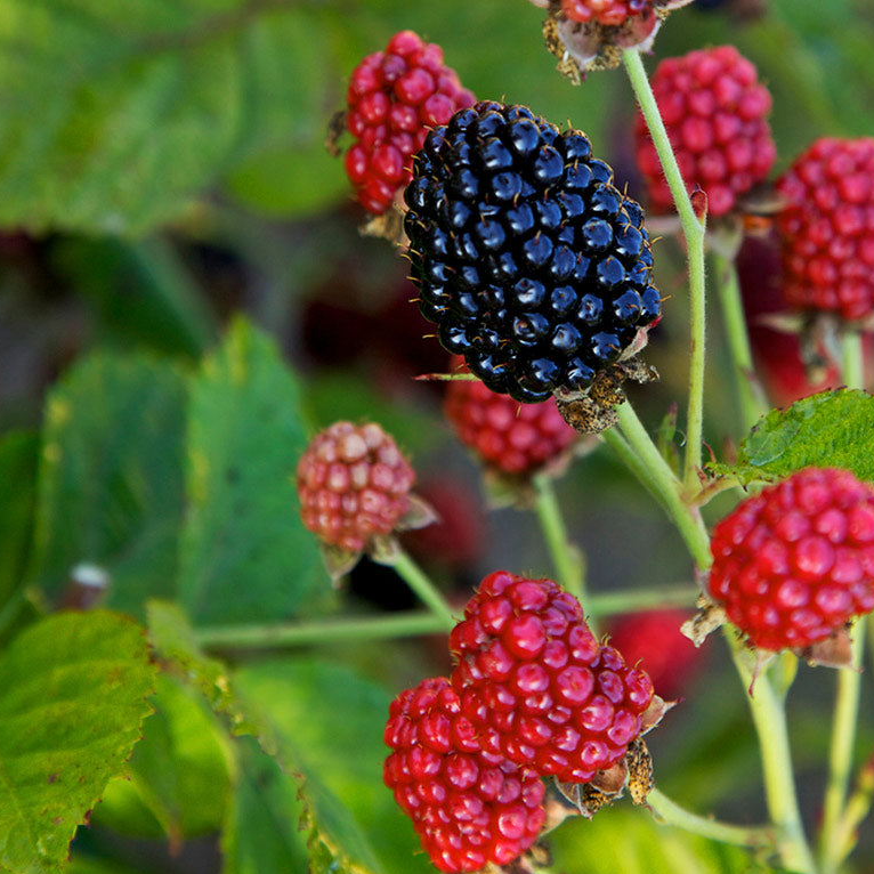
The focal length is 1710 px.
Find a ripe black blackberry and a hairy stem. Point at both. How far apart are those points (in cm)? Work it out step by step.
Ripe black blackberry: pixel (526, 252), depth ≈ 13.3 cm
Hairy stem: pixel (692, 264), depth ≈ 13.4 cm
Gap across the image ≈ 1.3 cm
Depth gap = 13.4 - 13.3 = 0.1 cm
Straight-line distance = √(gap across the image² + depth gap²) = √(1.3² + 0.1²) = 1.3 cm
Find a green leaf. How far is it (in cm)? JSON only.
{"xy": [245, 488], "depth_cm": 18.5}
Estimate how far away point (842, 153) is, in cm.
16.2
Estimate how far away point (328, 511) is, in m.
0.151
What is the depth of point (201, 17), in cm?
21.8
